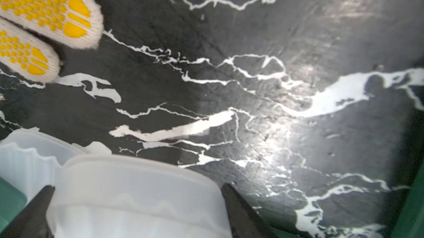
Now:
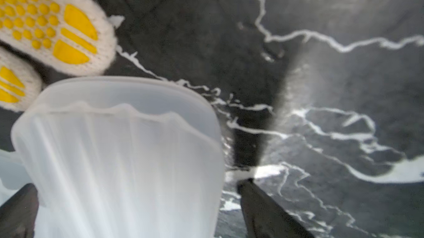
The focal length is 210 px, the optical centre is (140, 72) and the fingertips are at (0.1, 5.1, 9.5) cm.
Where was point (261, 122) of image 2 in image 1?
[205, 73]
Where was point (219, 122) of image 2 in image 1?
[176, 78]
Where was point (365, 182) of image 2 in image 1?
[297, 118]
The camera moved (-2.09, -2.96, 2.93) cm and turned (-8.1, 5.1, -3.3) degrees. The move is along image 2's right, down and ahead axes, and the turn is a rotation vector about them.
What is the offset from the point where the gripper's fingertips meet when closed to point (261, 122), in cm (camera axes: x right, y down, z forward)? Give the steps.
Same point in image 1: (205, 73)
Lens distortion: small
Without the rotation = (205, 73) rotated by (8.1, -5.1, 3.3) degrees = (186, 47)
Shift in x = 186 − 261 = -75 px
Pixels from centre = 186 − 140 = 46 px
Depth = (focal length × move right − pixels from centre × move ahead) / shift = (210 × (-2.09) − 46 × 2.93) / (-75) = (-438.9 − 134.78) / (-75) = -573.68 / (-75) = 7.6 cm
Right of the camera = (x − centre x) × depth / focal length = (261 − 140) × 7.6 / 210 = 4.4 cm
Down from the camera = (y − centre y) × depth / focal length = (122 − 72) × 7.6 / 210 = 1.8 cm
Offset = (right, down, depth) − fingertips = (4.4, 1.8, 7.6) − (0.1, 5.1, 9.5) = (4.3, -3.3, -1.9) cm
Would the fingertips close on that exact spot? no
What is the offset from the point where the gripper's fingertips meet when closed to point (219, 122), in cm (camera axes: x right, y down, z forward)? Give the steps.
Same point in image 1: (176, 78)
Lens distortion: small
Without the rotation = (176, 78) rotated by (8.1, -5.1, 3.3) degrees = (158, 50)
Shift in y = 50 − 122 = -72 px
Pixels from centre = 50 − 72 = -22 px
Depth = (focal length × move down − pixels from centre × move ahead) / shift = (210 × (-2.96) − (-22) × 2.93) / (-72) = (-621.6 − (-64.46)) / (-72) = -557.14 / (-72) = 7.7 cm
Right of the camera = (x − centre x) × depth / focal length = (219 − 140) × 7.7 / 210 = 2.9 cm
Down from the camera = (y − centre y) × depth / focal length = (122 − 72) × 7.7 / 210 = 1.8 cm
Offset = (right, down, depth) − fingertips = (2.9, 1.8, 7.7) − (0.1, 5.1, 9.5) = (2.8, -3.3, -1.8) cm
Would the fingertips close on that exact spot? no
